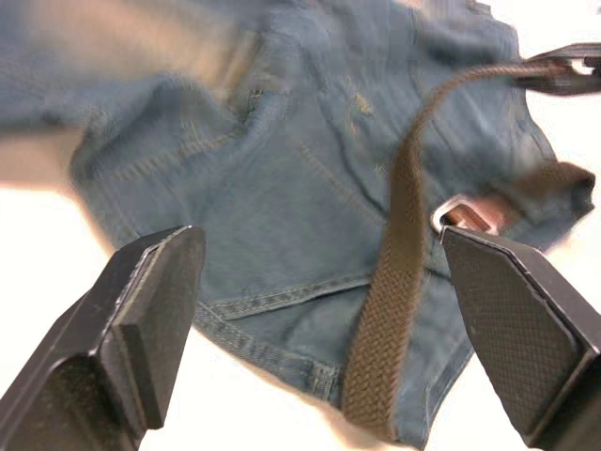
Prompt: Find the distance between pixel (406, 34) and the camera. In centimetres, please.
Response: 33.5

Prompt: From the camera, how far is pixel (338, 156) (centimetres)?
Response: 25.9

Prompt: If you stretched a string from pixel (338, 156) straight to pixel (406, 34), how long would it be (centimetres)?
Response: 16.3

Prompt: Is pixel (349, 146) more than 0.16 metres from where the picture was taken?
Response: Yes

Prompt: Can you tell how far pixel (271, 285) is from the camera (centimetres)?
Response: 20.6

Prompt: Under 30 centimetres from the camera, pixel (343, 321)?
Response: Yes

